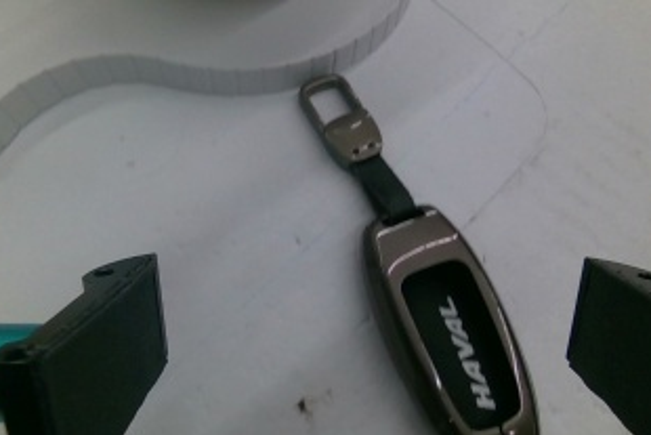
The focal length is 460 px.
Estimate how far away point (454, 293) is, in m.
0.153
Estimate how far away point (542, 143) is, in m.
0.193
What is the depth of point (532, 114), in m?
0.197
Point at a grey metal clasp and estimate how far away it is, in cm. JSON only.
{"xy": [349, 131], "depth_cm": 17.7}
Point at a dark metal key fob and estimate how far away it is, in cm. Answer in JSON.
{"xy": [439, 316], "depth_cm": 15.1}
